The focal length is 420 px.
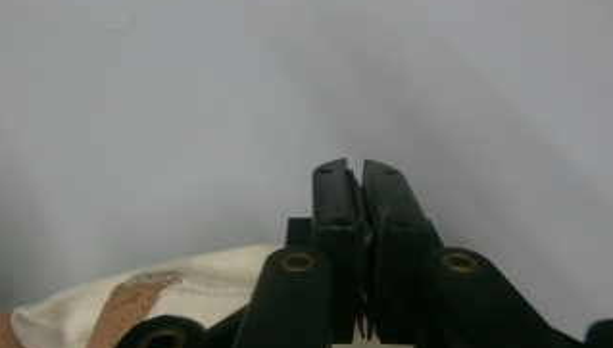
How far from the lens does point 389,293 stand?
79 mm

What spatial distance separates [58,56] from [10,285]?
11.1cm

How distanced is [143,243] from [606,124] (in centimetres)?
20.0

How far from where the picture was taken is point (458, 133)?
0.586 ft

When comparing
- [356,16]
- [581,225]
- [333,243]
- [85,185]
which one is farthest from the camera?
[356,16]

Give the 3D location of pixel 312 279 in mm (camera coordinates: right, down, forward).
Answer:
(1, 18, 69)

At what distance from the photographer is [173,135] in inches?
7.37

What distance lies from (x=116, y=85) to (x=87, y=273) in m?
0.09

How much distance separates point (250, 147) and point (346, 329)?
11.4 centimetres

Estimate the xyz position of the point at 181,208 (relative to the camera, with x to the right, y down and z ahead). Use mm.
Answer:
(-52, 14, 173)

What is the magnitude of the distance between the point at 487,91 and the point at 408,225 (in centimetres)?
13.1

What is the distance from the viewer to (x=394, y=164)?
0.17 meters

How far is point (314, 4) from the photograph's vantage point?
0.21 m

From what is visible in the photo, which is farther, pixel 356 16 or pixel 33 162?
pixel 356 16

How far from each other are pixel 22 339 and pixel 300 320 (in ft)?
0.42

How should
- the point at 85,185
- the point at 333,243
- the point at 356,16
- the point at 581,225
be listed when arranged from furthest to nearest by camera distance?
the point at 356,16, the point at 85,185, the point at 581,225, the point at 333,243

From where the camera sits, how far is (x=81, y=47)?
0.21 metres

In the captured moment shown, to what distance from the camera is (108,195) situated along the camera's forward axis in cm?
17.8

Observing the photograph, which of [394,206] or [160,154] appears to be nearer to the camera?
[394,206]

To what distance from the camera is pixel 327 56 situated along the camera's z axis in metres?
0.20

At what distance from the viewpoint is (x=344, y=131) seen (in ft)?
0.60

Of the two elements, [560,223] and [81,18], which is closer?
[560,223]

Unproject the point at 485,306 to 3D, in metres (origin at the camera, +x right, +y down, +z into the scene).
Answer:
(0.026, 0.020, 0.061)
